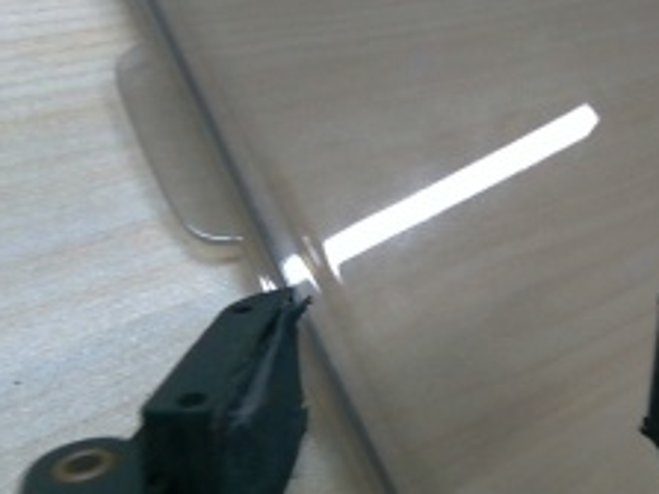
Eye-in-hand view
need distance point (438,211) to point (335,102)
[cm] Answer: 3.3cm
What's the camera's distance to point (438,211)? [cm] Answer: 13.8cm
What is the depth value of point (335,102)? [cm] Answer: 14.5cm
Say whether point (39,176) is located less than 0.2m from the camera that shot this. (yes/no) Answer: yes
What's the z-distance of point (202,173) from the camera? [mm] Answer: 126mm
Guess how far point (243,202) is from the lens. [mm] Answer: 126mm
